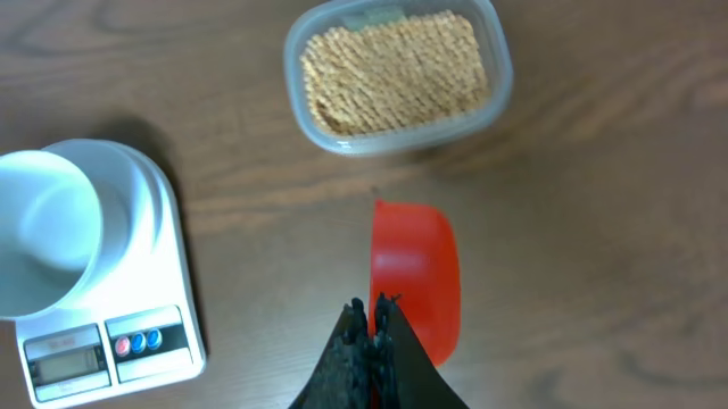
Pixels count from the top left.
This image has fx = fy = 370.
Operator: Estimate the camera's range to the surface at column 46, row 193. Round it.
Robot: Close to 30 centimetres.
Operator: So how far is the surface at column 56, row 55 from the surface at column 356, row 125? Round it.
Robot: Looks like 33 centimetres.
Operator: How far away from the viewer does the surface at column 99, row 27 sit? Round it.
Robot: The camera is 37 centimetres from the surface at column 99, row 27.
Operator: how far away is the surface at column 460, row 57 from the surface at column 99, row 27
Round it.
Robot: 36 centimetres
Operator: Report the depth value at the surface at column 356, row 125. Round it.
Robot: Approximately 29 centimetres.
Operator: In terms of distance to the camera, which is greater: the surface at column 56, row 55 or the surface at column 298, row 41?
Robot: My answer is the surface at column 56, row 55.
